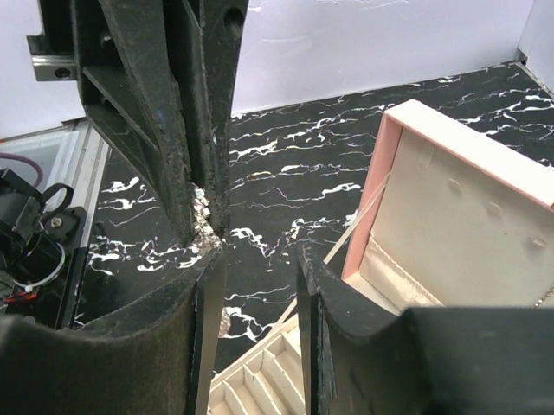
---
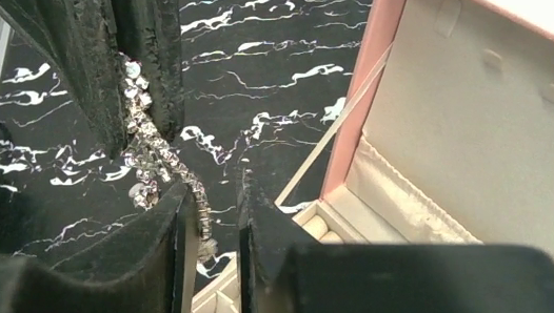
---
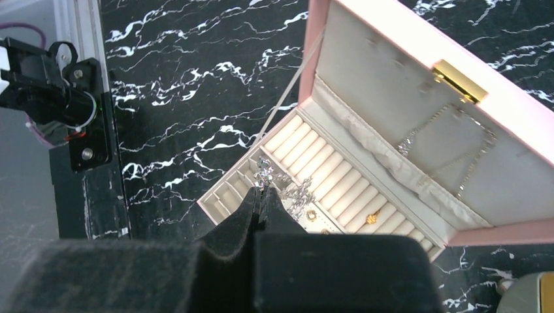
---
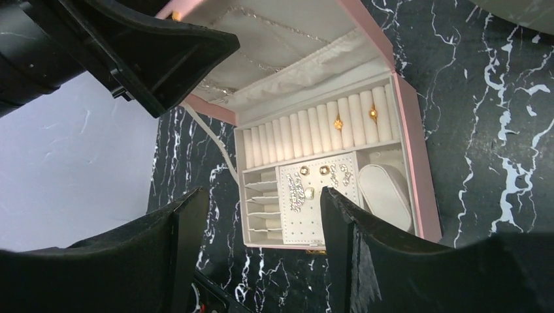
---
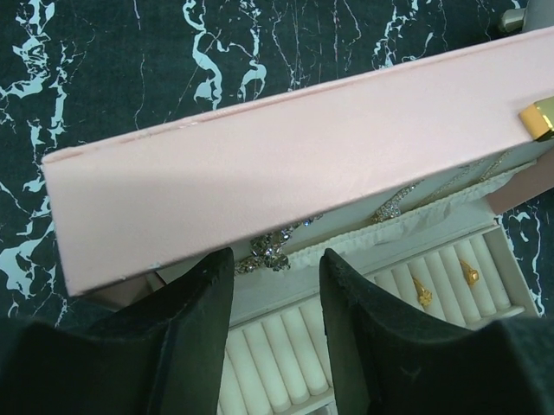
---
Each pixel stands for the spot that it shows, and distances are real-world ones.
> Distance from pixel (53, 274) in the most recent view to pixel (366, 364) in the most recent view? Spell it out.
Eleven inches
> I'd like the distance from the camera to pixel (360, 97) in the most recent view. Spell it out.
Four inches
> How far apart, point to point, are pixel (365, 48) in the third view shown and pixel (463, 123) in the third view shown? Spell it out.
Four inches
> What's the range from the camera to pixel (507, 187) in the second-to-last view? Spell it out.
Eleven inches
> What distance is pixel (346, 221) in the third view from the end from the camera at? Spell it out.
Thirteen inches
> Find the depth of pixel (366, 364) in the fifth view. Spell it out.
Three inches
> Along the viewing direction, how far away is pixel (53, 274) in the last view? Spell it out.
Eleven inches
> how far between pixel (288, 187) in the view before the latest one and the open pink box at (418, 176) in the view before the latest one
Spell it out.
Six inches
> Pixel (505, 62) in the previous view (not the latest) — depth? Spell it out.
Eleven inches
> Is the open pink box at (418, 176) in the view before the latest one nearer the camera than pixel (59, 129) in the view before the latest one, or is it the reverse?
The open pink box at (418, 176) in the view before the latest one
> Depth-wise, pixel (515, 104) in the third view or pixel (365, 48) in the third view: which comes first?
Pixel (515, 104) in the third view
